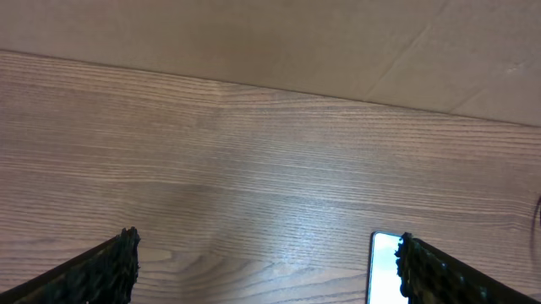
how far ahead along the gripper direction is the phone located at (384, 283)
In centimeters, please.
18 centimeters more.
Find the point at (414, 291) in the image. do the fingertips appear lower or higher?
In the image, the fingertips appear higher than the point at (414, 291).
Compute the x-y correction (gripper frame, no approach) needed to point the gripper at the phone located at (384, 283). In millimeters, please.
Go 149 millimeters to the right and 242 millimeters down.
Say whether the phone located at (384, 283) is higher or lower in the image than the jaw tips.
The phone located at (384, 283) is lower in the image.
